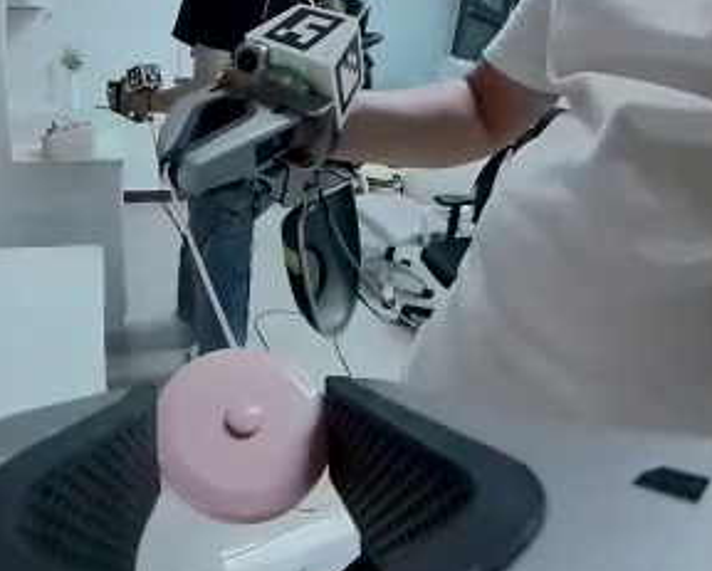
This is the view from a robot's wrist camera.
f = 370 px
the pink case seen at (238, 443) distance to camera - 10.9 centimeters
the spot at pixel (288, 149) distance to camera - 27.4 centimeters
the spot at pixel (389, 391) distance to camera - 11.5 centimeters
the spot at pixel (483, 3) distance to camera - 324.7 centimeters
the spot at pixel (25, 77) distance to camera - 102.6 centimeters
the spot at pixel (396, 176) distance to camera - 245.0 centimeters
